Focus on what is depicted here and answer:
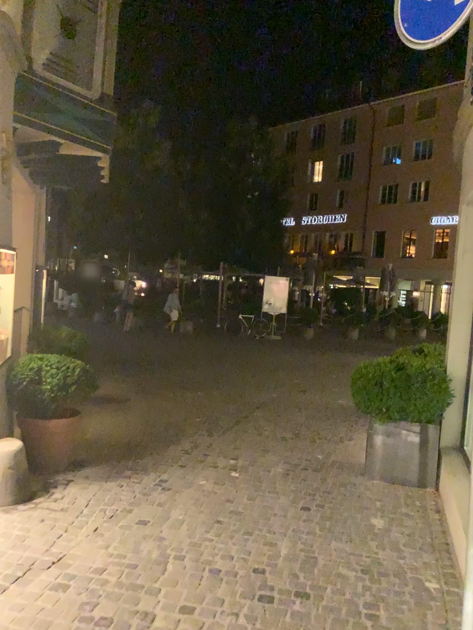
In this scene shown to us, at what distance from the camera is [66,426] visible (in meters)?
4.54

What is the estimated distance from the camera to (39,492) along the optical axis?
4.08 metres

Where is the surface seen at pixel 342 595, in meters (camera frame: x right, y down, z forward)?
(0.58, 1.56, 2.86)

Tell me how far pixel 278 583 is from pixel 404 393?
2.27 meters

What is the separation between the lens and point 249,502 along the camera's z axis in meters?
4.07

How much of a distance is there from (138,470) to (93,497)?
67cm

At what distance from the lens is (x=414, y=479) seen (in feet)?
15.5

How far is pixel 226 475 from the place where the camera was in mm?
4633

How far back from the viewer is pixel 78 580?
2.85m

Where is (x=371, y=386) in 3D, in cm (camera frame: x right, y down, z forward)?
(128, 73, 492)

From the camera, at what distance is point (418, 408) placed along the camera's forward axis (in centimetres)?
455

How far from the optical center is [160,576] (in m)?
2.95

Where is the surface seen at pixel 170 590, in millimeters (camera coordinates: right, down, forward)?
(-350, 1509, 2807)

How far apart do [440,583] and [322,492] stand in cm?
141

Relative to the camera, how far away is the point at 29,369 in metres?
4.41
